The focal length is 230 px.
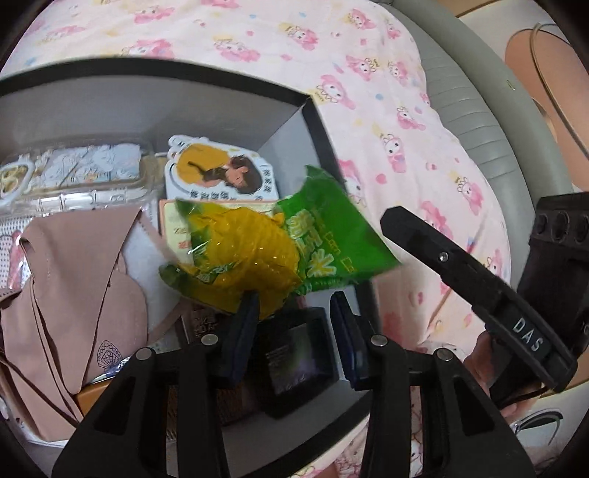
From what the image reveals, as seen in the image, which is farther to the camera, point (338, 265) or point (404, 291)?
point (404, 291)

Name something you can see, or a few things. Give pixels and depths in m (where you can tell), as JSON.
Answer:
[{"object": "cartoon card", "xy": [217, 173], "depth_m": 0.153}, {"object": "pink cloth mask", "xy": [74, 294]}, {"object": "clear phone case", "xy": [74, 177]}, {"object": "small black box", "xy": [298, 360], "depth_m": 0.152}]

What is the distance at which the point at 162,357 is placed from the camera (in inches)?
2.65

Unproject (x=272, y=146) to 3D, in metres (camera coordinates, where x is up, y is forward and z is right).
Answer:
(0.085, 0.192, -0.019)

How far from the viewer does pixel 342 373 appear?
15.4cm

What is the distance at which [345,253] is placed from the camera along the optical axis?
0.124m

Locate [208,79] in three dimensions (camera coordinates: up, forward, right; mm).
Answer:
(101, 108, -53)

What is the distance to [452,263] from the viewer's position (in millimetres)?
86

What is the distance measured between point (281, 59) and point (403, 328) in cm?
44.7

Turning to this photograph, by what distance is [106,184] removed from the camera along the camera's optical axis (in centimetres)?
9.8

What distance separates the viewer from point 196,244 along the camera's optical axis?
126 mm

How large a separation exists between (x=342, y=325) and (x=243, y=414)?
9.8 cm

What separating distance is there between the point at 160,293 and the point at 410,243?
0.450 ft

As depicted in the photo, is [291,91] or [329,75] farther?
[329,75]

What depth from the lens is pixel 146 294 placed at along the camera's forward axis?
105mm

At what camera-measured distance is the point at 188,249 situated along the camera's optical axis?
127 mm

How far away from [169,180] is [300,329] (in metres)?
0.139

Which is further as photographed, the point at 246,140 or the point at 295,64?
the point at 295,64
